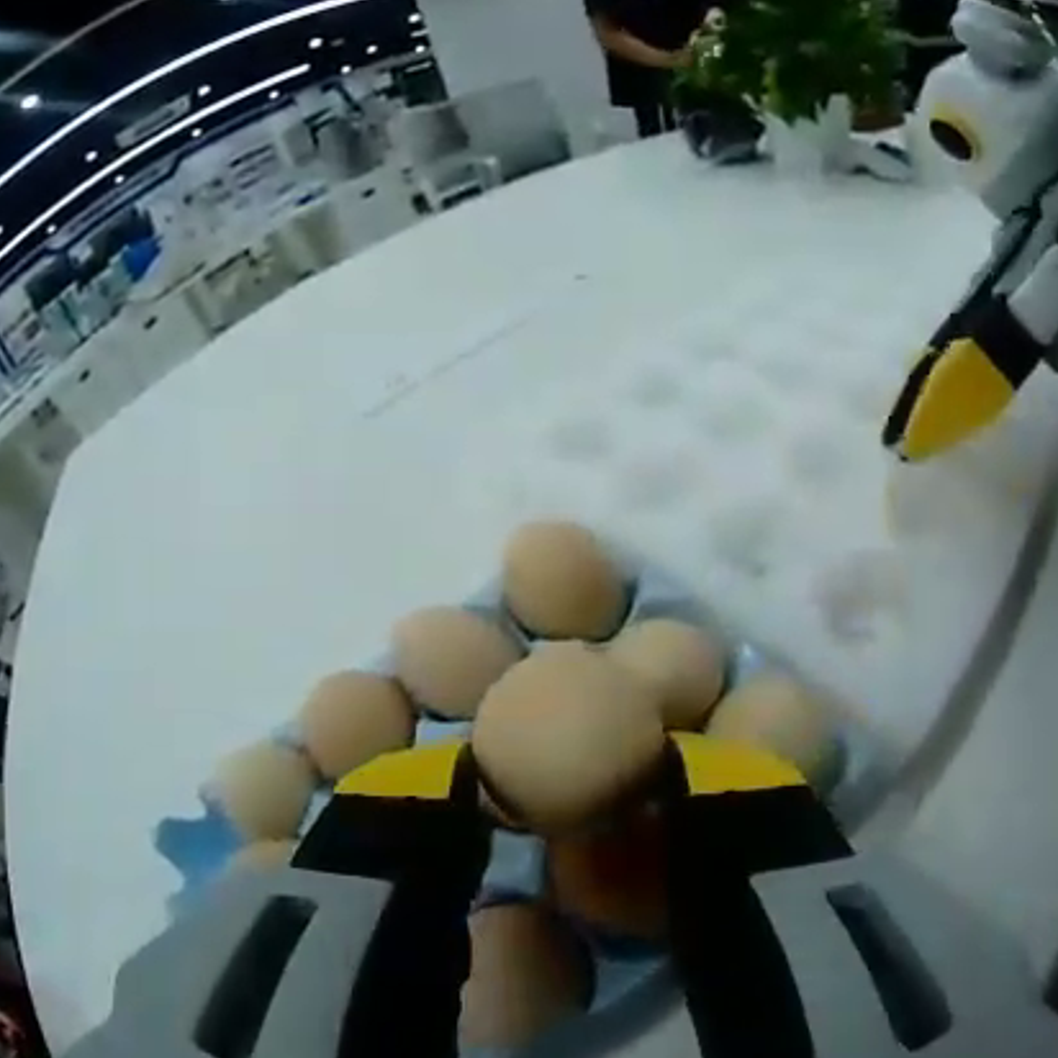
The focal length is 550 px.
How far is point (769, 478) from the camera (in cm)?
21.8
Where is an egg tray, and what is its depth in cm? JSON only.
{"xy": [199, 843], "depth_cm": 15.3}
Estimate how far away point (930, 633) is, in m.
0.147
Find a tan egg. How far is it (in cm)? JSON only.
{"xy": [566, 586], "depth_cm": 18.6}
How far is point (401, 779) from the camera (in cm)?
8.7
